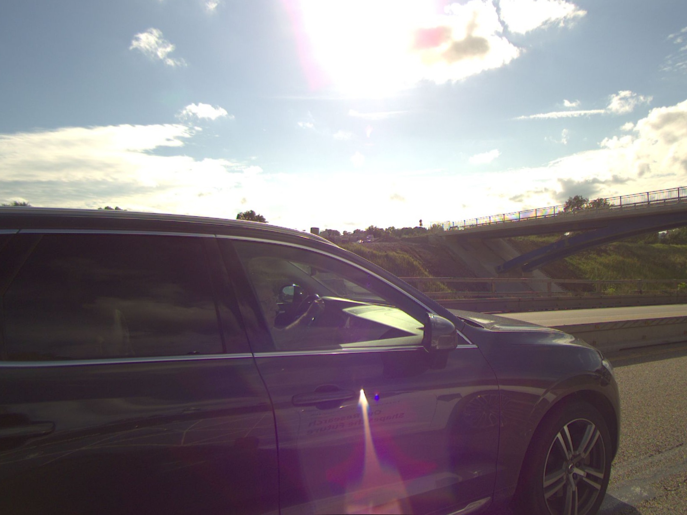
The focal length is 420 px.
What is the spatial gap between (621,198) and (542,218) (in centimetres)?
903

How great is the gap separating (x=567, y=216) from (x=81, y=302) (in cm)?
4929

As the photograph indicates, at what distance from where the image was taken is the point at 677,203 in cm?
3459

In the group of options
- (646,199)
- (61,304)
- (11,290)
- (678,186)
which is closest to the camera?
(11,290)

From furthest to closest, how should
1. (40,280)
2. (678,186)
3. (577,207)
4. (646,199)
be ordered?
(577,207) → (646,199) → (678,186) → (40,280)

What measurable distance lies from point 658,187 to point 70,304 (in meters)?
45.4

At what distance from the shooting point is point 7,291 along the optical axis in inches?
59.9

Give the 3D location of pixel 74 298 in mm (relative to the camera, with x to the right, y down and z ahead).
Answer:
(-1315, 193, 2168)

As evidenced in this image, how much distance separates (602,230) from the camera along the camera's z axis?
4327cm

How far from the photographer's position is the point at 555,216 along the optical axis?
45513mm

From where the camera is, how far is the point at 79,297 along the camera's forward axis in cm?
223

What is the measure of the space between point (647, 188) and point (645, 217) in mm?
3931

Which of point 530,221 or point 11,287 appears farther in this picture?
point 530,221

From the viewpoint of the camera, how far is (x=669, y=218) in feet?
123

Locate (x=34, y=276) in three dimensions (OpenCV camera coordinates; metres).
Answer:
(-1.15, 0.07, 1.66)

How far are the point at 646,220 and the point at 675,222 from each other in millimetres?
4744

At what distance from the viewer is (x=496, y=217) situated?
53784 mm

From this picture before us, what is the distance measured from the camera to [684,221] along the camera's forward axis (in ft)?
134

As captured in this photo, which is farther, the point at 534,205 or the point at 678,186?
the point at 534,205

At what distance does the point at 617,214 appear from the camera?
137 ft

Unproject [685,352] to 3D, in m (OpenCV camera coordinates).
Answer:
(5.84, 1.55, 6.85)

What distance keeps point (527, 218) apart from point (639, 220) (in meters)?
11.6
